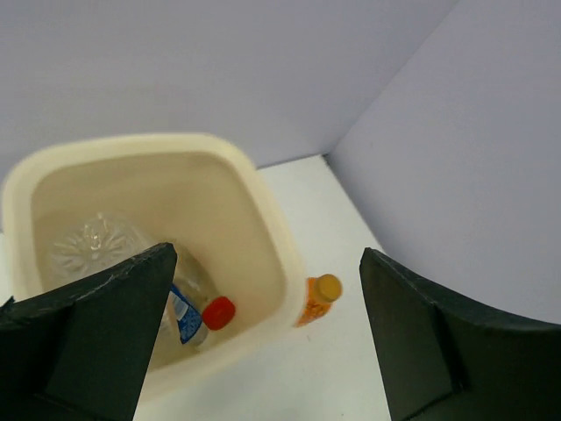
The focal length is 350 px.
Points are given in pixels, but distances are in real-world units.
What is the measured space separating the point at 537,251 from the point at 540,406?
2.068ft

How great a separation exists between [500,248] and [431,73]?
12.95 inches

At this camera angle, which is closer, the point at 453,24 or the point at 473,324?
the point at 473,324

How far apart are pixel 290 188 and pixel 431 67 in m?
0.34

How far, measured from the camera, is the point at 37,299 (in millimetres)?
86

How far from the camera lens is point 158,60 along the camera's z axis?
14.30 inches

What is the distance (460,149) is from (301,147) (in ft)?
0.99

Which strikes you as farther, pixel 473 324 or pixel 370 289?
pixel 370 289

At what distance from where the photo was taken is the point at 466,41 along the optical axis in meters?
0.54

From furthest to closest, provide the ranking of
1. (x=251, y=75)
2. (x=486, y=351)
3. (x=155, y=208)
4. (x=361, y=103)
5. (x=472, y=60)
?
(x=361, y=103) → (x=472, y=60) → (x=251, y=75) → (x=155, y=208) → (x=486, y=351)

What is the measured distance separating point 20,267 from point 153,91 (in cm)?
24.7

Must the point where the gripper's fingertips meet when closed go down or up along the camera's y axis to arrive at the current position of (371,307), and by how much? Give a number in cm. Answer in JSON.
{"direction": "down", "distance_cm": 1.9}

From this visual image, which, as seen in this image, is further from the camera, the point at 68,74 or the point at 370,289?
the point at 68,74

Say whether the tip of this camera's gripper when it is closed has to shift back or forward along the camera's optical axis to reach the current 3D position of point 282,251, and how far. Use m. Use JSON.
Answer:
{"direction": "forward", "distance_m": 0.170}

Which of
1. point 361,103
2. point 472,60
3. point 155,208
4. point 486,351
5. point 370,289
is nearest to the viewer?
point 486,351

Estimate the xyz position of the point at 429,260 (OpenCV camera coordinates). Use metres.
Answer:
(0.308, 0.096, 0.707)

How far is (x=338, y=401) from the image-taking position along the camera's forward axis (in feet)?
1.80

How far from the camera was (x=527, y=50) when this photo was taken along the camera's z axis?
489 millimetres

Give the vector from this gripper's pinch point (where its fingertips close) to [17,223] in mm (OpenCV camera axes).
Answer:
(-178, -10, 89)

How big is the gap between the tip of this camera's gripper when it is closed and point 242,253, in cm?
22.6

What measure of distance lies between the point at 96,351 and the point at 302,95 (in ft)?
1.74

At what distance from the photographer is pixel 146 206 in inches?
15.43

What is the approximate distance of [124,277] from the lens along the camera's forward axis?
0.10 meters

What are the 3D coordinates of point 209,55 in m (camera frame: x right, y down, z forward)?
(-0.082, -0.181, 0.393)

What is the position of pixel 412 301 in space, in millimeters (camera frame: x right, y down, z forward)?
(35, 23, 92)

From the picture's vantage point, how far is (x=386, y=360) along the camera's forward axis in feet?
0.37

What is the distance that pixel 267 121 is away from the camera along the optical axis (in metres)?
0.57
